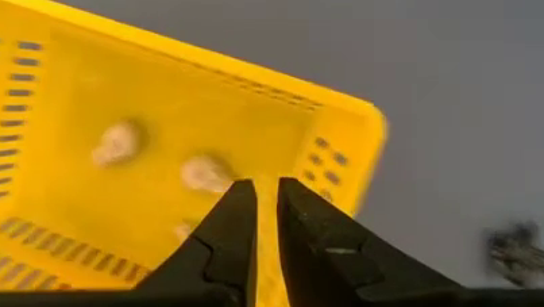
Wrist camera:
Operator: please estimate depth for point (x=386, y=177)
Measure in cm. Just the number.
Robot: 20.1
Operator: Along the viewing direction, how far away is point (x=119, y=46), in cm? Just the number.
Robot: 18.2
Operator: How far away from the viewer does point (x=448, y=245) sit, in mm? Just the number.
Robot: 204
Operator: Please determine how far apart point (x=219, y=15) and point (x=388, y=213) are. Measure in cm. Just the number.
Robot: 11.6
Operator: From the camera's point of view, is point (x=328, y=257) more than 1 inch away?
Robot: Yep.
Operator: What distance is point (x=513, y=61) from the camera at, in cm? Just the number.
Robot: 19.2
